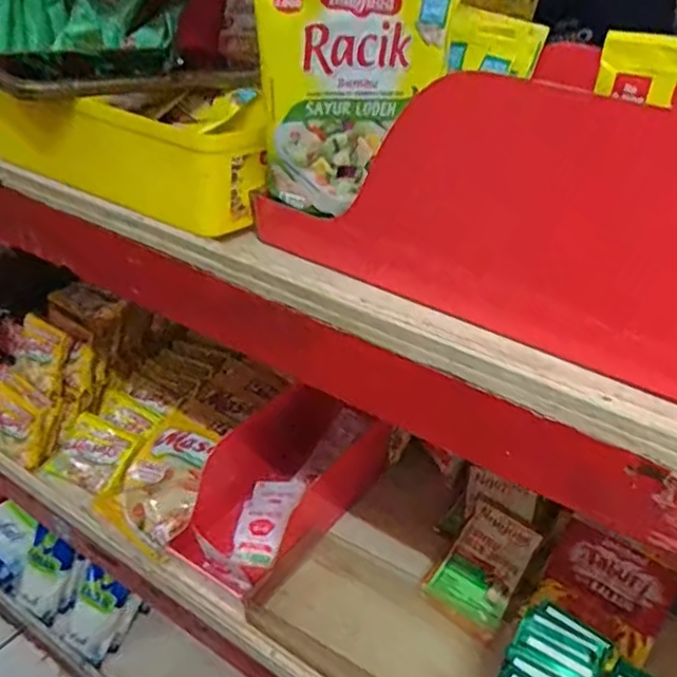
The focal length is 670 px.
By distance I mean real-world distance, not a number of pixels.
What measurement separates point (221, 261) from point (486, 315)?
16.2 centimetres

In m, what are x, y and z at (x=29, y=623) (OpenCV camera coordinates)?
(-0.489, 0.452, 1.082)

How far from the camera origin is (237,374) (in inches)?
34.03

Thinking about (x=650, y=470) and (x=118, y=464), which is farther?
(x=118, y=464)

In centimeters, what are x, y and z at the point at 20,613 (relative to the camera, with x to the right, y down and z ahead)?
(-50.6, 43.9, 109.1)

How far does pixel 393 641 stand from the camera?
638 mm

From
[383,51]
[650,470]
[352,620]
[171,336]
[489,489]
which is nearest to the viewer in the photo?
[650,470]

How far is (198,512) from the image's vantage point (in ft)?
2.360

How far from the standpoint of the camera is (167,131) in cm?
49.0

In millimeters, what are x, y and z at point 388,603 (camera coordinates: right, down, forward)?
(50, 265, 665)

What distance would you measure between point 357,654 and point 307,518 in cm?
13.5

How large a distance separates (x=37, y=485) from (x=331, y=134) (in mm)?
622

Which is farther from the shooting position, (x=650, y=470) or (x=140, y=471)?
(x=140, y=471)

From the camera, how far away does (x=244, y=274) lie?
0.393 metres

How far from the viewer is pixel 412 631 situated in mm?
644

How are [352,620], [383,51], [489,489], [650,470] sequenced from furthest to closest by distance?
[489,489] > [352,620] > [383,51] > [650,470]

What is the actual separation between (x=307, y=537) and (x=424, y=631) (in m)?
0.148

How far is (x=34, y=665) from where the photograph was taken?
1.086m

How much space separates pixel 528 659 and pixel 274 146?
0.437 meters

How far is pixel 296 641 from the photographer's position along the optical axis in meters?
0.628

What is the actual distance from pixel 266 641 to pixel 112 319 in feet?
1.321

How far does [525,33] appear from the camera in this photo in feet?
1.231

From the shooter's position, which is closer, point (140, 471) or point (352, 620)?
point (352, 620)
